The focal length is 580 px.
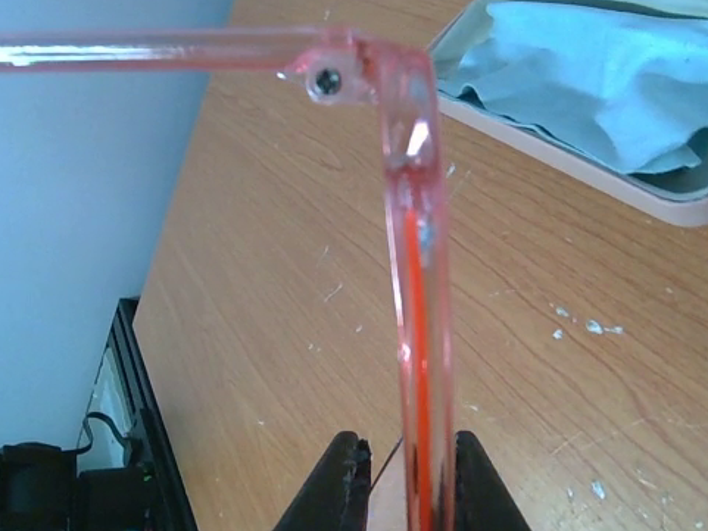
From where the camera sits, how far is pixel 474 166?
0.923ft

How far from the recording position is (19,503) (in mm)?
467

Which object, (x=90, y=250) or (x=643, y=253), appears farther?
(x=90, y=250)

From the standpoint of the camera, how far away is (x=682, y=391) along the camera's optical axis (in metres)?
0.185

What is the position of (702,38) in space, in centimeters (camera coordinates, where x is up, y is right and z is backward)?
(7.4, 11.3, -17.7)

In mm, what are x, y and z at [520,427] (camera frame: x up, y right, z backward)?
(-68, 70, -238)

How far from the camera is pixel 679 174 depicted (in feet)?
0.537

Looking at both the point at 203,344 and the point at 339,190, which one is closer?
the point at 339,190

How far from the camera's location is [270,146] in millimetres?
482

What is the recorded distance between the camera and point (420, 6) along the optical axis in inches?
13.28

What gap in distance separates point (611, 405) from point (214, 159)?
0.474 m

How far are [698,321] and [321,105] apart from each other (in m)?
0.306

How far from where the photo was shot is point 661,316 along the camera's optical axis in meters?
0.194

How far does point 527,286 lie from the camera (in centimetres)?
24.5

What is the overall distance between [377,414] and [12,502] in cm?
33.1

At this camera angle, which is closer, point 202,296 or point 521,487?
point 521,487

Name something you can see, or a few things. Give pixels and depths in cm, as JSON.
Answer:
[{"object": "light blue cloth", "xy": [633, 75], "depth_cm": 19.4}]

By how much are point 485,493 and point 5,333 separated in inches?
31.87
